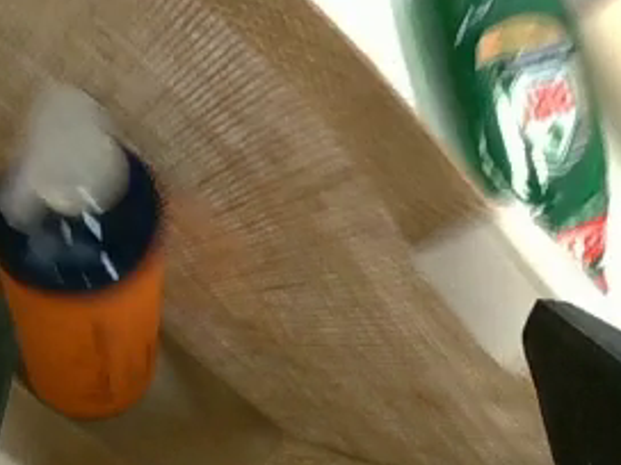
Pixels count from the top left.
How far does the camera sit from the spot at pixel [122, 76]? 0.236 m.
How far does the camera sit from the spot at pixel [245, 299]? 0.315 m.
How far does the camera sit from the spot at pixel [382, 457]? 0.327 m.
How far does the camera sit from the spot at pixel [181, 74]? 0.221 m.
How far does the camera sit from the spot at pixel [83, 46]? 0.233 m.
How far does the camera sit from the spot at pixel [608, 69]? 0.506 m.
